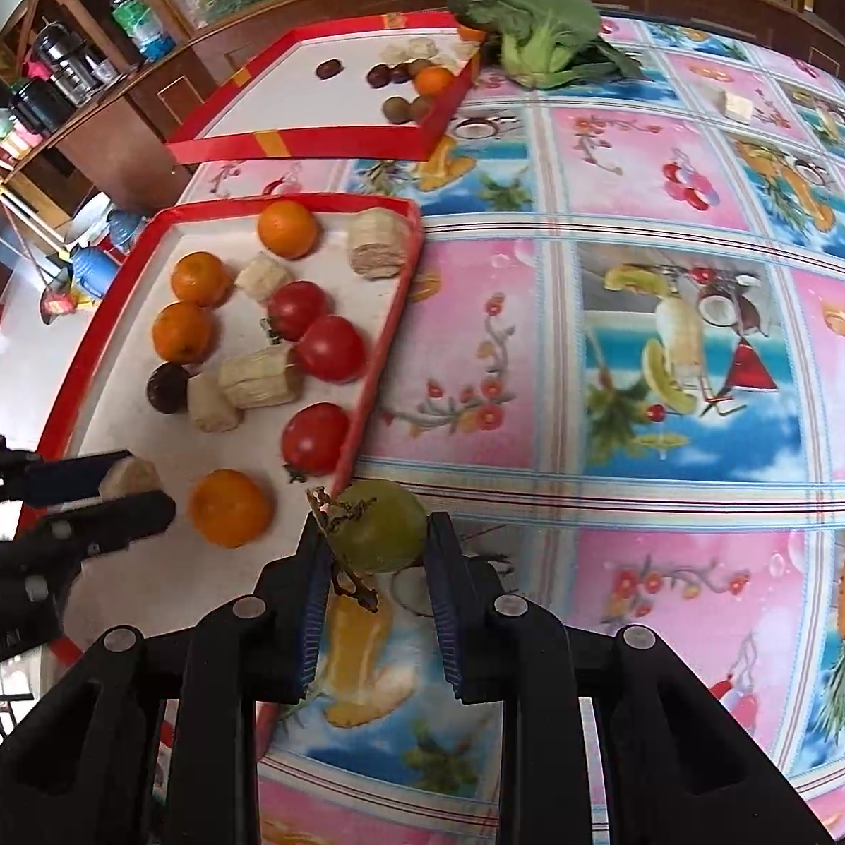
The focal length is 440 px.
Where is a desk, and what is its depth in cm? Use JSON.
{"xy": [681, 379], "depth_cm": 16.6}
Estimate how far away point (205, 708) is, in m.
0.052
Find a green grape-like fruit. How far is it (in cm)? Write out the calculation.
Position in the image: (381, 524)
Opposite edges: (324, 526), (426, 526)
Span in the image = 426 - 324 = 102 px
Actual span: about 2.6 cm
Depth = focal length * actual span / span in the image = 440 * 2.6 / 102 = 11.2 cm
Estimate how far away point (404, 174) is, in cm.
26.2
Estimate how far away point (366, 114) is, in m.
0.296
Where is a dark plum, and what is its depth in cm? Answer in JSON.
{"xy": [168, 387], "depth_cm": 21.5}
